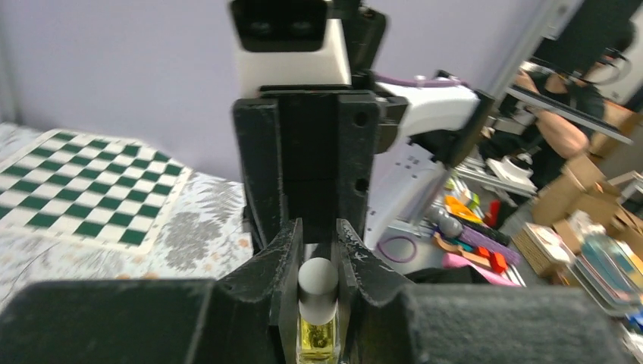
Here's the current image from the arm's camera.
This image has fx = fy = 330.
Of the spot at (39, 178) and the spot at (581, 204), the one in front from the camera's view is the spot at (39, 178).
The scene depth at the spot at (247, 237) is 0.687 meters.
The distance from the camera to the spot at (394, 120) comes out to 0.308 meters.
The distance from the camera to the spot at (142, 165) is 0.763 meters.
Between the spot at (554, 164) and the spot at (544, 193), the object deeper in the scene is the spot at (544, 193).
